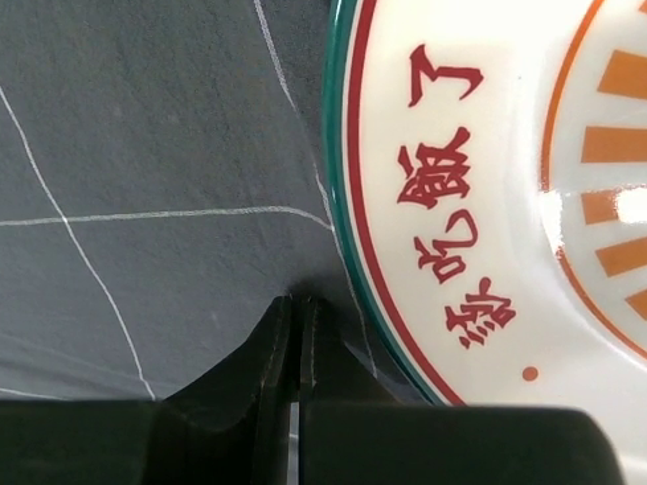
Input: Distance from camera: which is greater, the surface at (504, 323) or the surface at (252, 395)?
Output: the surface at (504, 323)
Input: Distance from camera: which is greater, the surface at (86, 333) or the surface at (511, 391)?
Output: the surface at (86, 333)
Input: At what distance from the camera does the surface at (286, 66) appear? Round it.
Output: approx. 0.11 m
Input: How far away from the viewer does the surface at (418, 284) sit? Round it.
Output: approx. 0.11 m
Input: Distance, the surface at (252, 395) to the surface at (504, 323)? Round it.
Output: approx. 0.07 m
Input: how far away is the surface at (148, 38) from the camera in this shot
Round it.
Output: approx. 0.11 m
